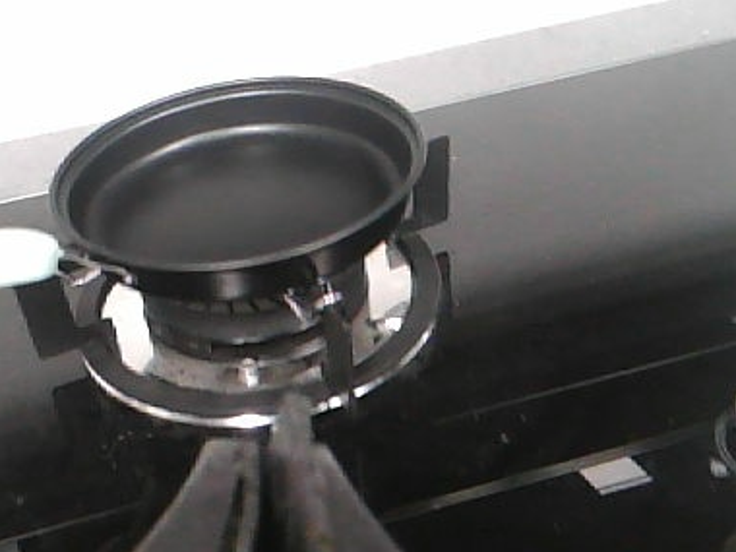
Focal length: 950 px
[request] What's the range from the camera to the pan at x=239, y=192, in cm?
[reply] 45.1cm
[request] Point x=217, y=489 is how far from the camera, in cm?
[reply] 10.5cm
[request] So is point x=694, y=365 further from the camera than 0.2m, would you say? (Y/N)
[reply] Y
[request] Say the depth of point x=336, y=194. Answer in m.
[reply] 0.436m
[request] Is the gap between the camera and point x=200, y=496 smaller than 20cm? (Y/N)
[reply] Y
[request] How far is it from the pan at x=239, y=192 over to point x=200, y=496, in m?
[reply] 0.357m
